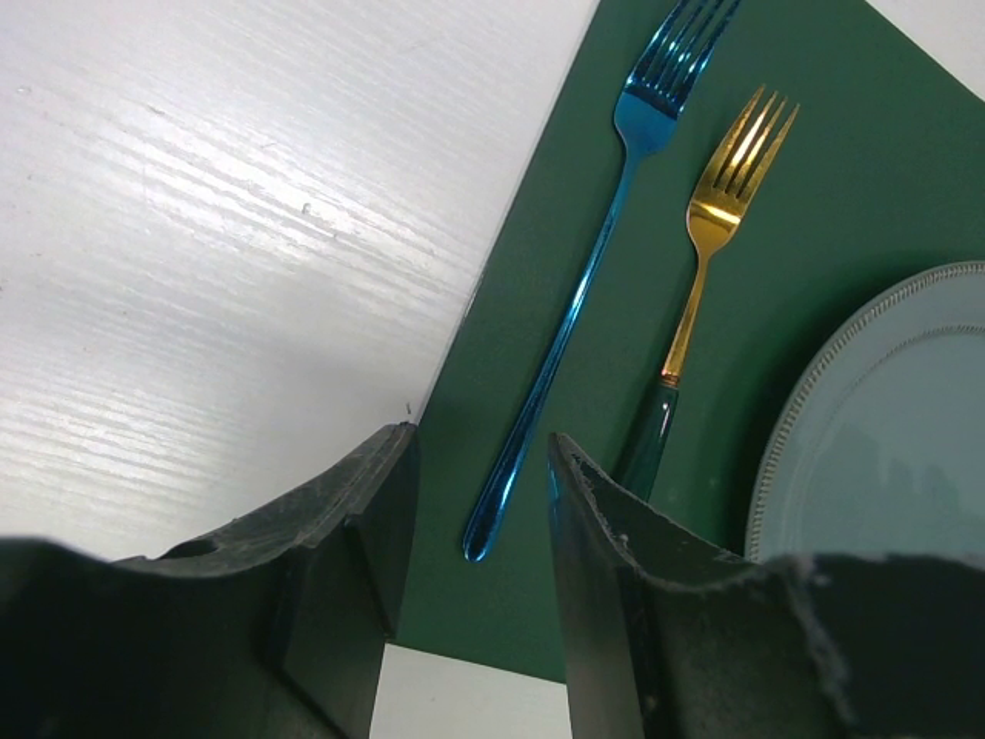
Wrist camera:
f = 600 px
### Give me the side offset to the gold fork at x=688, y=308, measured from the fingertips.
7.5 cm to the right

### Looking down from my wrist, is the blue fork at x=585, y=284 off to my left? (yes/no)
no

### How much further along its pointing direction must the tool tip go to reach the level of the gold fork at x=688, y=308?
approximately 8.2 cm

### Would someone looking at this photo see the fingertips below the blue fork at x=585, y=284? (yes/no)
yes

